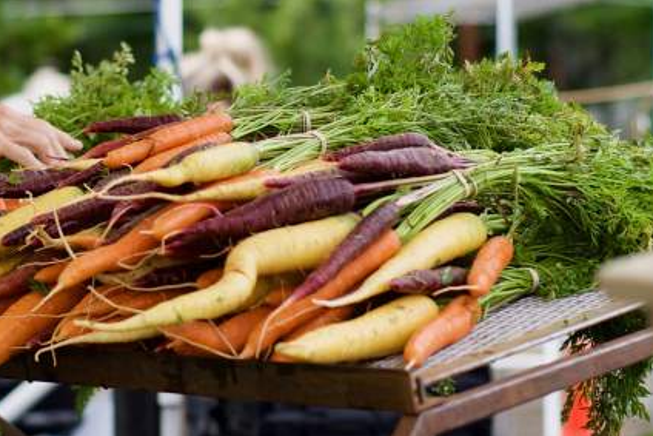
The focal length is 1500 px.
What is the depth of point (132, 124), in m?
2.299
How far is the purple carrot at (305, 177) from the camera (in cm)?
188.6
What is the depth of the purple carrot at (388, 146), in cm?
198.1
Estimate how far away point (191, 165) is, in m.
1.949
